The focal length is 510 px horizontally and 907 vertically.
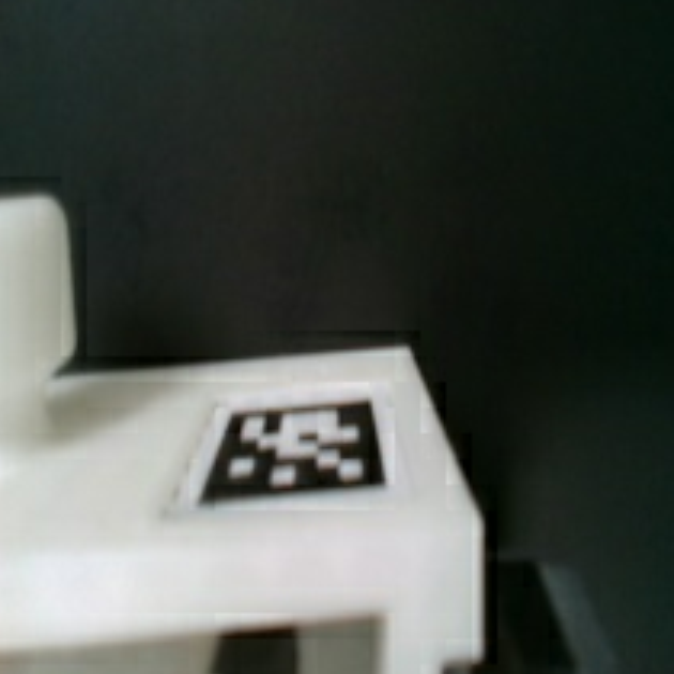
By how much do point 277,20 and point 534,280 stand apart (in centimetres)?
5.1

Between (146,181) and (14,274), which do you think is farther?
(146,181)

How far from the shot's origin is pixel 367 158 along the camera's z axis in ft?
0.281

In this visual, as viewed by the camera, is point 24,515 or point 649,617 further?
point 649,617

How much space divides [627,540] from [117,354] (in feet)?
0.316

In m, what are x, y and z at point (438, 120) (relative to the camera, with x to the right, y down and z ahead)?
(0.017, -0.021, 0.085)

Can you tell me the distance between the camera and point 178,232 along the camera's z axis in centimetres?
8.7

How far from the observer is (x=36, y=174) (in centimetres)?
8.5

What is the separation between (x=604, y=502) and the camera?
9.5cm

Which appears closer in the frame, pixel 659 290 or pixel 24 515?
pixel 24 515

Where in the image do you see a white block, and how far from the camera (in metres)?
(24, 293), 0.067 metres

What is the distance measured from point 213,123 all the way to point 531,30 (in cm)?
5.3

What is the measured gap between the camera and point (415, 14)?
0.271 ft

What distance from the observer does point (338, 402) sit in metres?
0.075

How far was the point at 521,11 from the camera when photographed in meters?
0.083

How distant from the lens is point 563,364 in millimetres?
91

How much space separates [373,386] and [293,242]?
0.021 meters

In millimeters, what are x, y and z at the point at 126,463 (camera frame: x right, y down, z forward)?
(-26, 9, 64)
